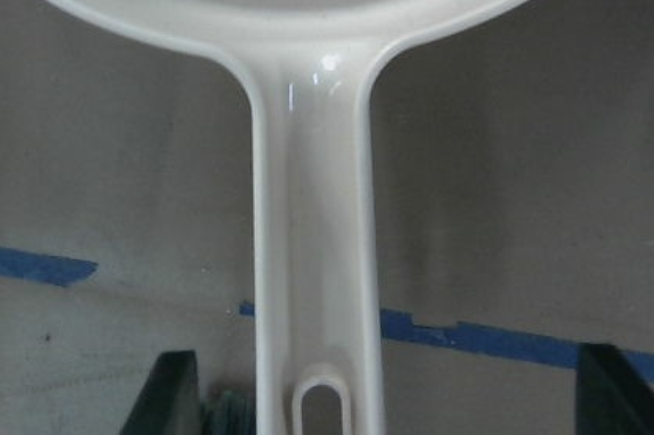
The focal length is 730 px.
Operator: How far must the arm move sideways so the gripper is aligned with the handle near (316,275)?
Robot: 1.5 centimetres left
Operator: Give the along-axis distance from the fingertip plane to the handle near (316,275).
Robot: Around 3.1 centimetres
